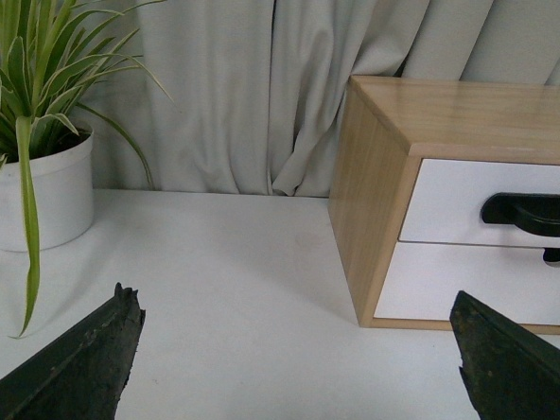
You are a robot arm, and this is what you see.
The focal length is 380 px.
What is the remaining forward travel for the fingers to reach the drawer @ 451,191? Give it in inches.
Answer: The gripper's remaining advance to be level with the drawer @ 451,191 is 8in.
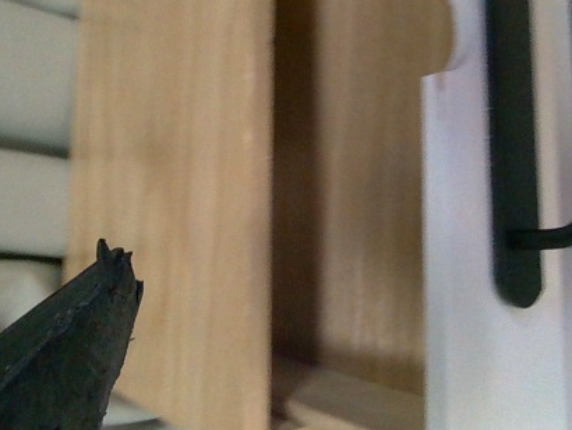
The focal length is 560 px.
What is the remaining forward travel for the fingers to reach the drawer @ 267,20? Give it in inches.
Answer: The gripper's remaining advance to be level with the drawer @ 267,20 is 7in.
